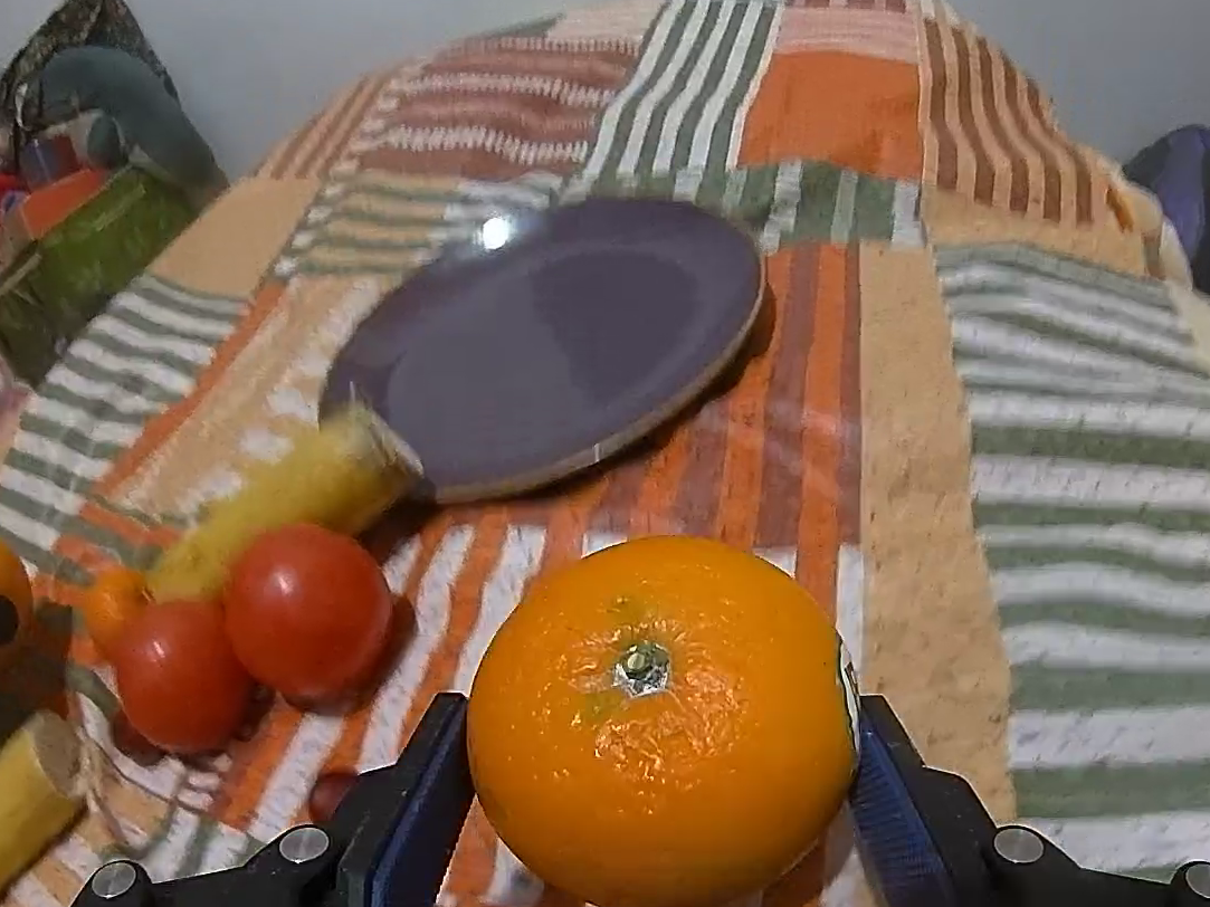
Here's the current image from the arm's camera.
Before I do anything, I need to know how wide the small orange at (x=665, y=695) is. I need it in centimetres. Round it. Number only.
6
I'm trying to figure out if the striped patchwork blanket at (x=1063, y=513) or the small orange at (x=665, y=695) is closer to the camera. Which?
small orange
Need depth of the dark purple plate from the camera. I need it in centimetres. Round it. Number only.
28
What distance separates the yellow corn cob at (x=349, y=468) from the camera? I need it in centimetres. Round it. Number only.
19
